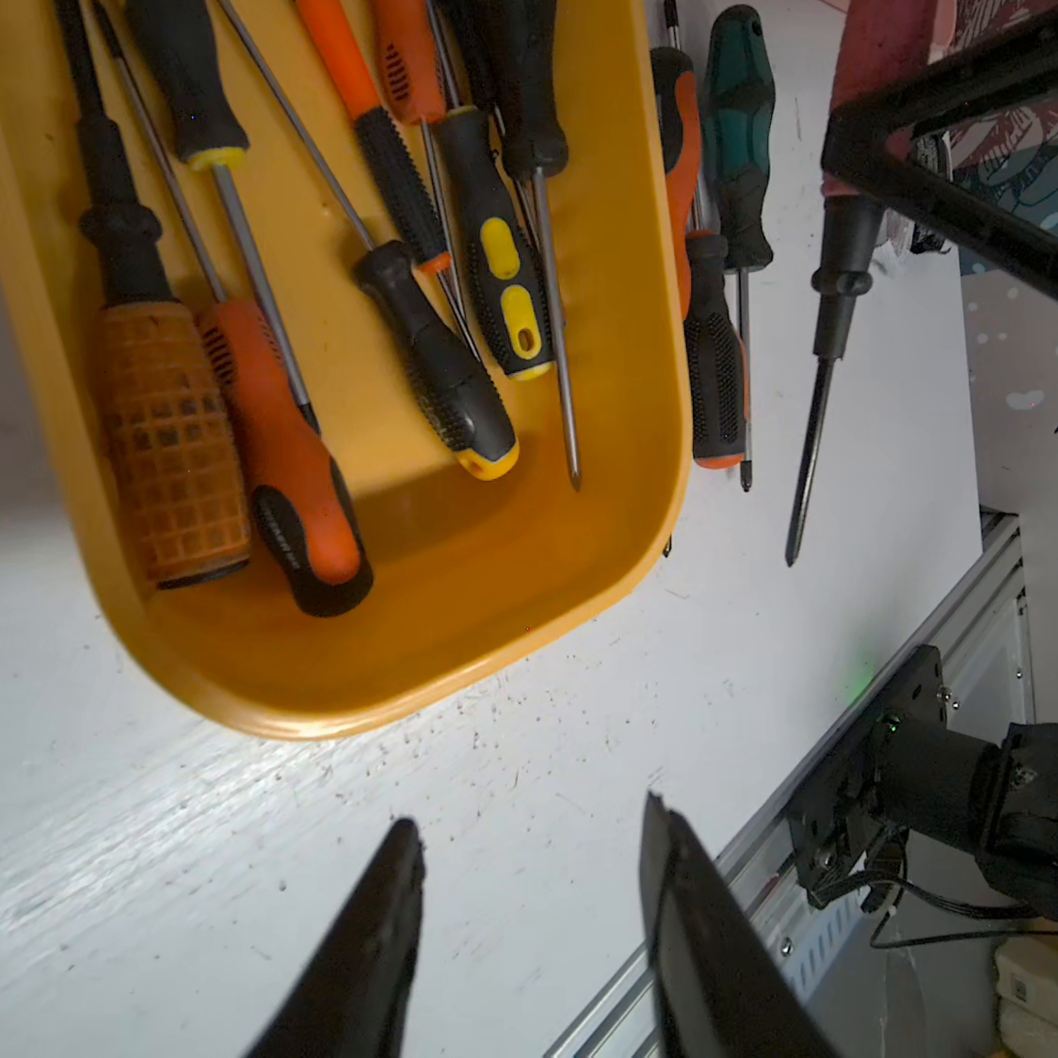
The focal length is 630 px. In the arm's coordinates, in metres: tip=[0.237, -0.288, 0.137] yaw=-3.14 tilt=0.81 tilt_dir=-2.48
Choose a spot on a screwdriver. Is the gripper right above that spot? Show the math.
Screwdriver: at (454, 389)
Where the gripper would land: (375, 729)
Error right in the picture ~ 0.046 m
Error up in the picture ~ 0.077 m
Picture right, in the arm's axes = (cos(yaw), sin(yaw)) = (cos(-3.14), sin(-3.14)) = (-1.000, -0.002)
Picture up, in the arm's axes = (-sin(yaw), cos(yaw)) = (0.002, -1.000)
Move = error right * picture right + error up * picture up = 0.046 * (-1.000, -0.002) + 0.077 * (0.002, -1.000) = (-0.046, -0.077) m
Goal = tip + move = (0.237, -0.288) + (-0.046, -0.077) = (0.191, -0.365) m
Distance to move = sqrt((-0.046)**2 + (-0.077)**2) = 0.090 m
Lined up (within 0.02 m)? 0.090 >= 0.02, so no
